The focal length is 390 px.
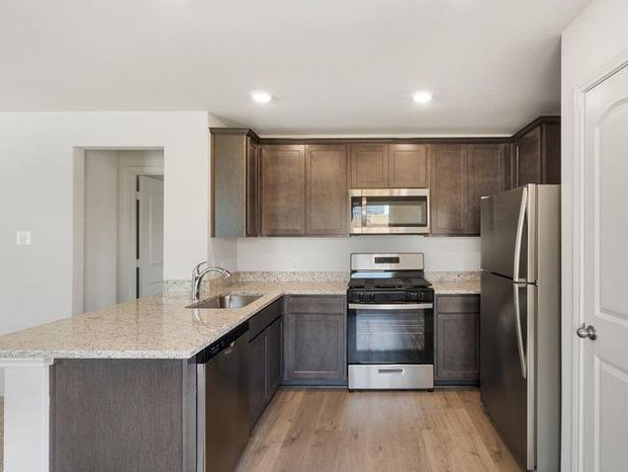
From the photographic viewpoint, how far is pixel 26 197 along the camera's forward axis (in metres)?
3.67

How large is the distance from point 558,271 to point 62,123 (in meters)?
3.95

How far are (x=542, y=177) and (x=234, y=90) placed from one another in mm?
2407

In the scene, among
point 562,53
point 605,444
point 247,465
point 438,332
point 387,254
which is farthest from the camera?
point 387,254

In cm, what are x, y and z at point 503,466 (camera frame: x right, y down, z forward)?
(111, 135, 211)

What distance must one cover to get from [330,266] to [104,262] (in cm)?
225

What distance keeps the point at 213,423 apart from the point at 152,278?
10.8 ft

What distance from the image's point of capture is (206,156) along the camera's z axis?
3.45 metres

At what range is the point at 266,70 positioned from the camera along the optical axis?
2535 mm

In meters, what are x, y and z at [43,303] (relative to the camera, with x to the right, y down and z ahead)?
(-2.22, 0.57, 3.62)

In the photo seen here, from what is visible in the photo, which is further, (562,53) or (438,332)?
(438,332)

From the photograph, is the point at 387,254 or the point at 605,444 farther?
the point at 387,254

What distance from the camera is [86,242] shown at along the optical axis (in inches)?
155

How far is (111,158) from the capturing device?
435 centimetres

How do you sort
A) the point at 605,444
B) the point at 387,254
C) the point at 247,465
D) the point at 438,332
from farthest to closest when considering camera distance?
the point at 387,254 > the point at 438,332 > the point at 247,465 > the point at 605,444

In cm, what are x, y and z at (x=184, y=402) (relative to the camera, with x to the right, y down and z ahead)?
(-52, 69, 170)

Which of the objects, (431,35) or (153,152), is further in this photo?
(153,152)

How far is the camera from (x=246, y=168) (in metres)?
3.50

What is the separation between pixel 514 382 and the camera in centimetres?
213

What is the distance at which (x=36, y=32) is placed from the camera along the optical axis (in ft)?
7.37

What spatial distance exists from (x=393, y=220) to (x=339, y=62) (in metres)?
1.66

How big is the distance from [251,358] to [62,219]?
2.22 m

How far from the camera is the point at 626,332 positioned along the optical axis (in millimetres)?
1320
